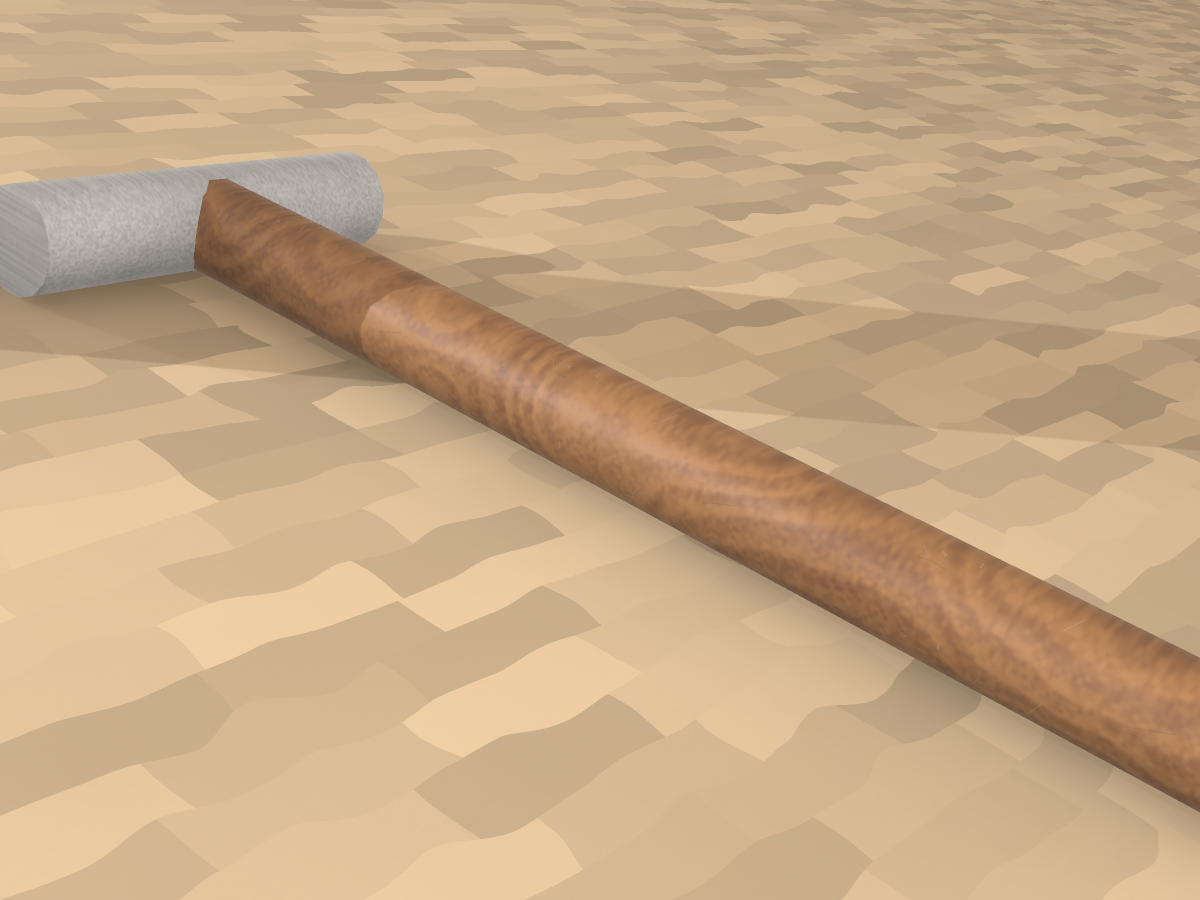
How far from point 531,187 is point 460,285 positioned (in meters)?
0.117

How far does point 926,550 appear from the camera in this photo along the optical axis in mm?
303

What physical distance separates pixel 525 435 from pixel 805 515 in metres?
0.069

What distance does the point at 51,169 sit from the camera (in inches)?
18.31

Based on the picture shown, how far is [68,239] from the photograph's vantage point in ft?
1.211

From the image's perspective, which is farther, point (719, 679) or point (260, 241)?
point (260, 241)

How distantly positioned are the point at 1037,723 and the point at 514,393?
0.425 feet

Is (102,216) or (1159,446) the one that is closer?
(102,216)

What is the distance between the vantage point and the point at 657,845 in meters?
0.244

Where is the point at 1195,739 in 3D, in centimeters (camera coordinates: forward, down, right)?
(27.3, 5.0, 10.2)

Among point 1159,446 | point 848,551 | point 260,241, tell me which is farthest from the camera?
point 1159,446

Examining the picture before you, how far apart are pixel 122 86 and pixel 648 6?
488 millimetres

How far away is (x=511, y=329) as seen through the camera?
0.357 metres

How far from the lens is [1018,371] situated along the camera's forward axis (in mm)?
492

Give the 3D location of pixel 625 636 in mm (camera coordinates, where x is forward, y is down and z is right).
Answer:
(298, 35, 5)

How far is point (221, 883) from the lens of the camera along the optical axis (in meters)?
0.216

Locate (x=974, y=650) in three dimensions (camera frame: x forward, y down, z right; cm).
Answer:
(29.4, 3.7, 6.9)

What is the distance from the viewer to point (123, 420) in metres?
0.332

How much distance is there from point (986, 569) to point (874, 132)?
51.8 centimetres

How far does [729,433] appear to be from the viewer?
1.084 ft

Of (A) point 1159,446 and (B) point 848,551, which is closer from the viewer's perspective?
(B) point 848,551

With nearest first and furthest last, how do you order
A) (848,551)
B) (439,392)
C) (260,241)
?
(848,551)
(439,392)
(260,241)

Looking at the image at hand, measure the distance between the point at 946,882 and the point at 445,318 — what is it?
0.565 feet
